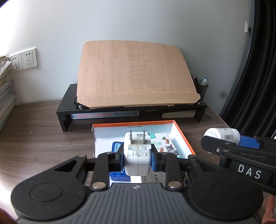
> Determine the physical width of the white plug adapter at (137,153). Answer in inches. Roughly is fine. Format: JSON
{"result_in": 1}
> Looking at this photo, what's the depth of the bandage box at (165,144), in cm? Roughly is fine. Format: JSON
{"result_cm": 30}
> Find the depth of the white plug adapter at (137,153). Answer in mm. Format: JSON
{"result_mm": 114}
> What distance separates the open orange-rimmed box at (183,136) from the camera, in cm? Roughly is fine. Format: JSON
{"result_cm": 31}
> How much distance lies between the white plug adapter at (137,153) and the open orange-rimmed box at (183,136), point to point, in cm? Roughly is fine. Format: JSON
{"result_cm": 23}
